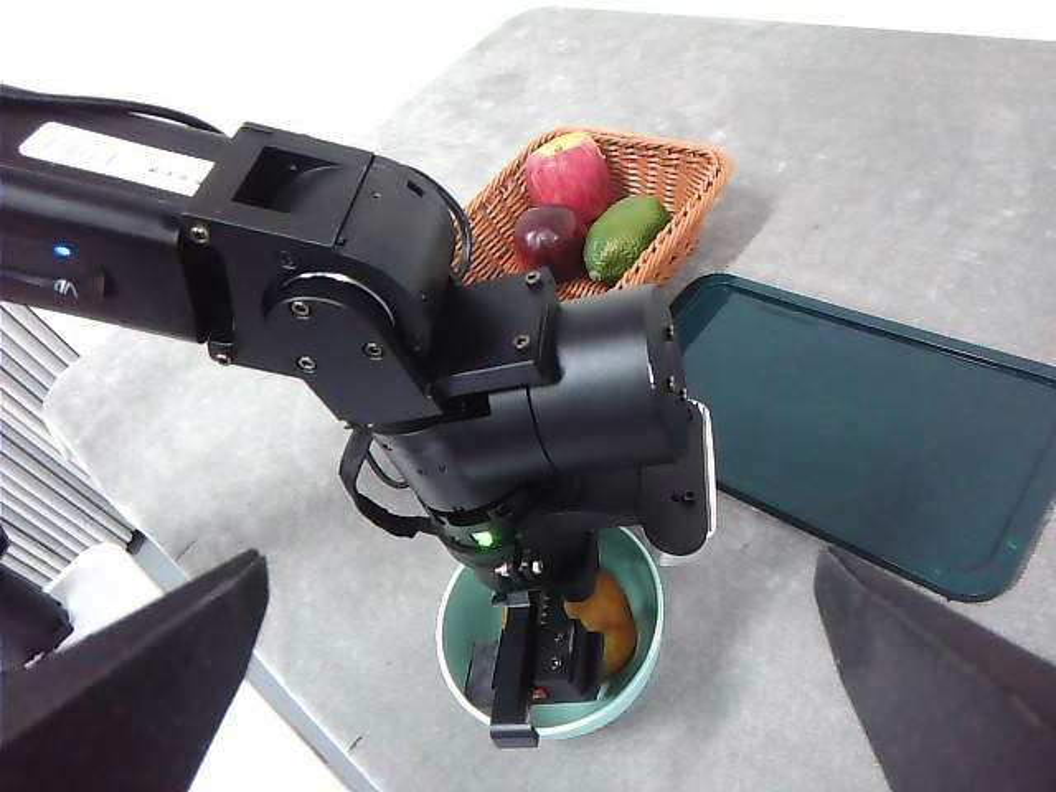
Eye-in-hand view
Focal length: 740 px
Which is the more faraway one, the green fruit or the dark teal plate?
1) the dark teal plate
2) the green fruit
2) the green fruit
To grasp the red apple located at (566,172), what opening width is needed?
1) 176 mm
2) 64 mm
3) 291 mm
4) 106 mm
2) 64 mm
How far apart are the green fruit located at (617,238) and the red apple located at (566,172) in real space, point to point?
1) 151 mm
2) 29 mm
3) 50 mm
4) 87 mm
4) 87 mm
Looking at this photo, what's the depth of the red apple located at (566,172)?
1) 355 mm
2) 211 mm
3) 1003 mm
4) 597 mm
4) 597 mm
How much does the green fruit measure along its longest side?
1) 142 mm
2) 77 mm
2) 77 mm
